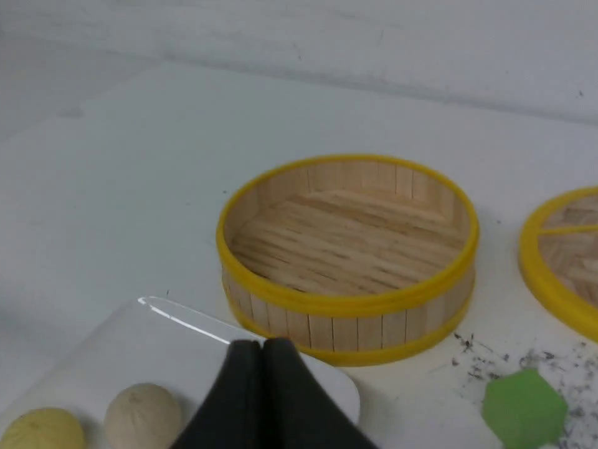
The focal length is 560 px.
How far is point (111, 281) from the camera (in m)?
0.57
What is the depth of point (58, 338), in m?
0.51
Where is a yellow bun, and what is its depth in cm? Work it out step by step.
Location: (47, 429)
Endpoints: (7, 428), (81, 428)
Apparent size = 81 - 7 = 74 px
Real size ≈ 4.9 cm
Distance from the camera = focal length × real size / apparent size = 560 × 4.9 / 74 = 37.1 cm
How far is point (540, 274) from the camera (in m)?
0.47
